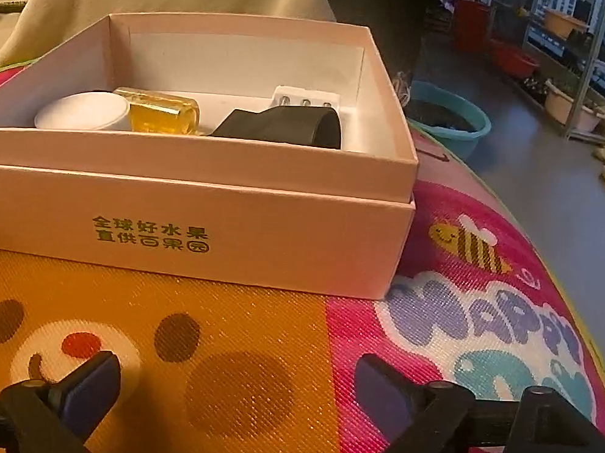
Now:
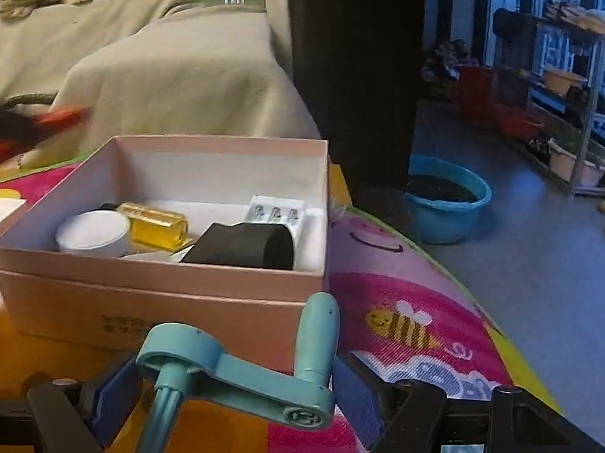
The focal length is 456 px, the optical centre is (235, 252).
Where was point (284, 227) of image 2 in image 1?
[334, 112]
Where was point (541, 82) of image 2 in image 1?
[541, 23]
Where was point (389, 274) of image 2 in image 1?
[444, 184]
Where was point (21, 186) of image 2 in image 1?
out of view
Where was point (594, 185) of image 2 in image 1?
[589, 131]
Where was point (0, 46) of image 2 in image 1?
out of view
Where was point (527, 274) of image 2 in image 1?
[523, 211]
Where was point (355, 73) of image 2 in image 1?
out of view
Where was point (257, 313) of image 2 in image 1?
[323, 212]
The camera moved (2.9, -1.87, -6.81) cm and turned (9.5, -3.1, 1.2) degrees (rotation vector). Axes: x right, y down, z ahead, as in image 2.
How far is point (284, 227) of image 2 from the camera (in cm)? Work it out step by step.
Same point in image 1: (334, 112)
Lens distortion: too large to triangulate
Depth by eye ≈ 29.3 cm
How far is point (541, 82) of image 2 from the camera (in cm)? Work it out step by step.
Same point in image 1: (541, 23)
Lens distortion: too large to triangulate
Depth by eye ≈ 184.8 cm
